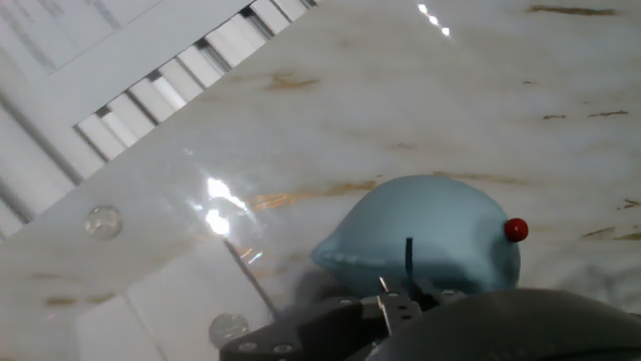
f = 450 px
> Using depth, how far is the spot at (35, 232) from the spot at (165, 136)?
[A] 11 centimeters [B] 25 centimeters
A
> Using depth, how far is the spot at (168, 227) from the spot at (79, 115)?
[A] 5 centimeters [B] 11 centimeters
B
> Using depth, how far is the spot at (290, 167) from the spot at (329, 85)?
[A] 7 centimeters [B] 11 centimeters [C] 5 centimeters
A
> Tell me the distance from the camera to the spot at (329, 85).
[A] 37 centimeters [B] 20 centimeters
A
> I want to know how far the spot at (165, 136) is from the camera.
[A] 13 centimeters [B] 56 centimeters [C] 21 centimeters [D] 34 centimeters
D
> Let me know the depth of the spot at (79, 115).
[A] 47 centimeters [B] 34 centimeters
B
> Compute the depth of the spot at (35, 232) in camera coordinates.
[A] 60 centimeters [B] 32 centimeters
B
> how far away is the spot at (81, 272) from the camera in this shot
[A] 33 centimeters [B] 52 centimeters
A
